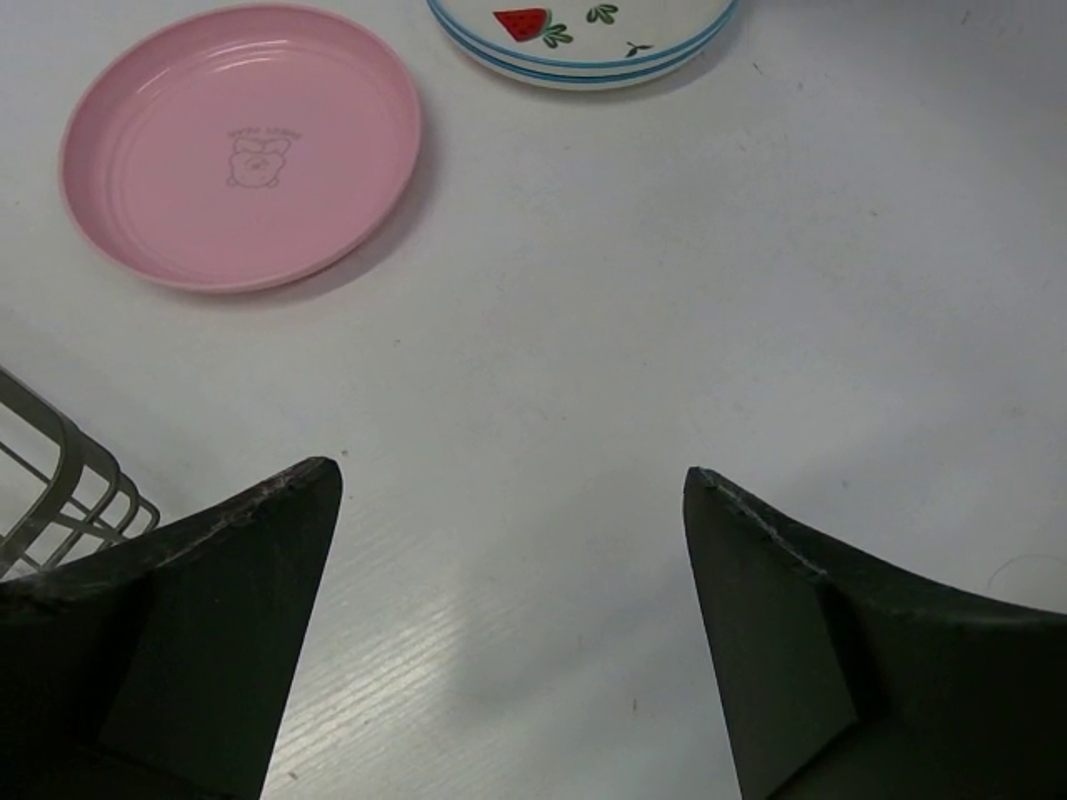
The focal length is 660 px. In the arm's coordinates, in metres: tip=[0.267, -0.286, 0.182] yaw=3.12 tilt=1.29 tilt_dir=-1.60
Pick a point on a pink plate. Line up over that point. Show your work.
Pink plate: pixel (242, 149)
Going straight down, the gripper lands at: (512, 583)
Gap right in the picture ≈ -0.164 m
Gap up in the picture ≈ 0.245 m
Picture right, in the arm's axes = (cos(yaw), sin(yaw)) = (cos(3.12), sin(3.12)) = (-1.000, 0.022)
Picture up, in the arm's axes = (-sin(yaw), cos(yaw)) = (-0.022, -1.000)
Move = gap right × picture right + gap up × picture up = -0.164 × (-1.000, 0.022) + 0.245 × (-0.022, -1.000) = (0.159, -0.249) m
Goal = tip + move = (0.267, -0.286) + (0.159, -0.249) = (0.426, -0.535) m
Length of the move = √(0.159² + (-0.249)²) = 0.295 m
Already lined up (within 0.02 m)? 0.295 ≥ 0.02, so no
